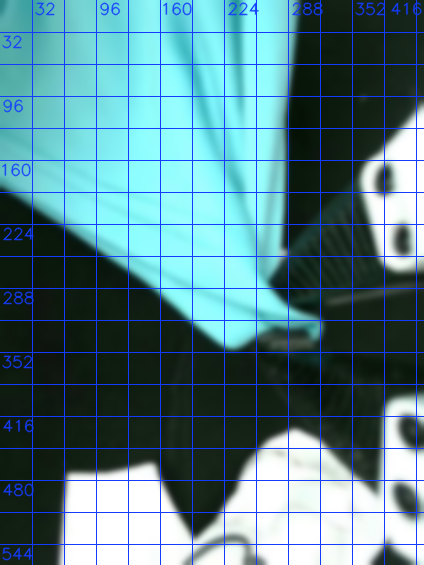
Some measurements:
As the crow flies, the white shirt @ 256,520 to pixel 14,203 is 0.179 metres.
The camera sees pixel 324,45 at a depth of 0.212 metres.
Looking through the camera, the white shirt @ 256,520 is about 0.185 metres away.
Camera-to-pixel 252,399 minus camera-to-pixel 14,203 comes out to 0.031 metres.
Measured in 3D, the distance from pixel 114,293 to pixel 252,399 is 0.088 metres.
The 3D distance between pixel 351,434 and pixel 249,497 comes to 0.124 metres.
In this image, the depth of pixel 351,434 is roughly 0.085 metres.
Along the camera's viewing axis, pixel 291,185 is 0.210 metres out.
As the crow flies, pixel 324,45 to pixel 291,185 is 0.076 metres.
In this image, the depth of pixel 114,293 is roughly 0.189 metres.
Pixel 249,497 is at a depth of 0.190 metres.
